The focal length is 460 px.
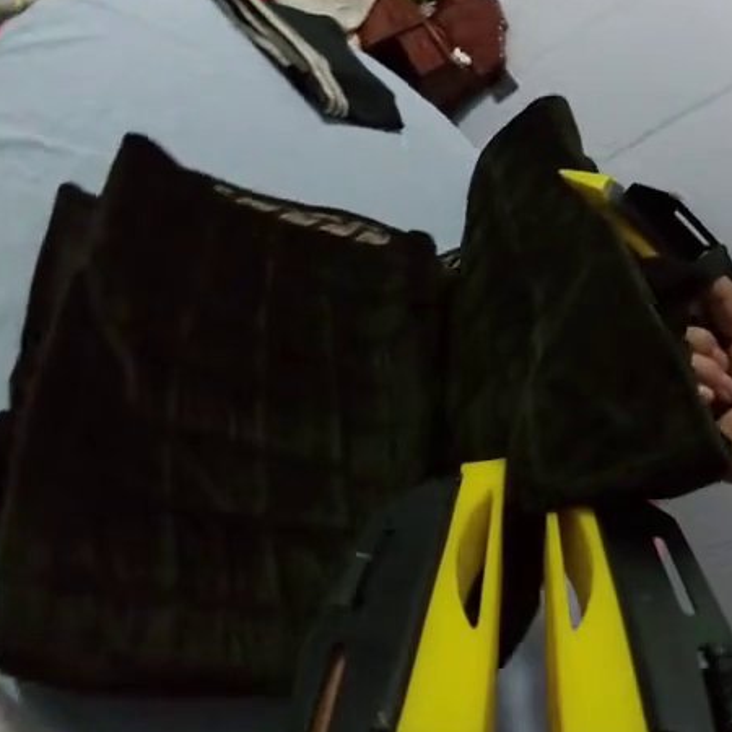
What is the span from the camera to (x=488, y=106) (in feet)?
5.616

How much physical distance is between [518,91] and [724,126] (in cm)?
80.7

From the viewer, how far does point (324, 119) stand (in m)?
0.744

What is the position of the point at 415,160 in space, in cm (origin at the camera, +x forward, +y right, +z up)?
(91.0, 7.8, 41.9)

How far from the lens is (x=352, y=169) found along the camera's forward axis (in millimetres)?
708

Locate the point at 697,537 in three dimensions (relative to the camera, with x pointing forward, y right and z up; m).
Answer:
(0.935, 0.873, -0.435)

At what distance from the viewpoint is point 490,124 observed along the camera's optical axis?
168.6 centimetres

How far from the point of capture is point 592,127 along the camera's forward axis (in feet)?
4.486

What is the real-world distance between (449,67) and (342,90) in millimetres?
1166

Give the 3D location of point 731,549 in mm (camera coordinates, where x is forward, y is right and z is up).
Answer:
(862, 945, -451)

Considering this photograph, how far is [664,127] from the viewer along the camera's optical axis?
1181 mm

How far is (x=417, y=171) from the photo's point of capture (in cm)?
87.8

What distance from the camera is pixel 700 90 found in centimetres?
109.2

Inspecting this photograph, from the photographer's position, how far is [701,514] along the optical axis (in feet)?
3.086
